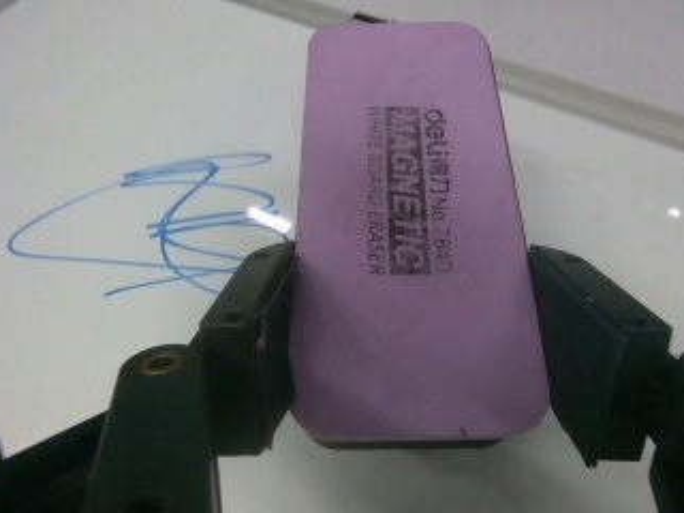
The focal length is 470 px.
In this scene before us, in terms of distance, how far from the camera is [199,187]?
7.64 inches

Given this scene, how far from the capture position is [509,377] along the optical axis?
3.37 inches

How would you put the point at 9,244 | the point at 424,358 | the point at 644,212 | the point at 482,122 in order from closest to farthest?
the point at 424,358 → the point at 482,122 → the point at 644,212 → the point at 9,244

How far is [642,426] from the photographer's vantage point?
0.227 ft

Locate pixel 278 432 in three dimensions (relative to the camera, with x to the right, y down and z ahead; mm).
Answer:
(-19, 54, 144)

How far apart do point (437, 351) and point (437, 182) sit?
38 mm

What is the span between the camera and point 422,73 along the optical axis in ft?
0.411

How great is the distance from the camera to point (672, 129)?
0.593 feet

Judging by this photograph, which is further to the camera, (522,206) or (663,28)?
(663,28)

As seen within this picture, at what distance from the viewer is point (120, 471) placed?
0.163 feet

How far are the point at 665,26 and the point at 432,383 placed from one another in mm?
244

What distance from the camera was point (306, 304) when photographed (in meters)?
0.094

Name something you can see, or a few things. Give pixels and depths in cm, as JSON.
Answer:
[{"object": "scribble", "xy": [163, 219], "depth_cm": 18.8}, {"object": "eraser", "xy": [409, 234], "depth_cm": 9.7}]

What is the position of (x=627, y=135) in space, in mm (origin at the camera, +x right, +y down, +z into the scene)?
(116, -49, 182)

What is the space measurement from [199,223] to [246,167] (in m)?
0.031

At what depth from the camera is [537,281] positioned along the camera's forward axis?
0.089 m

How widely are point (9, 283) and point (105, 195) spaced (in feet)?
0.158

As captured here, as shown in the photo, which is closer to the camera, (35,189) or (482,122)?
(482,122)
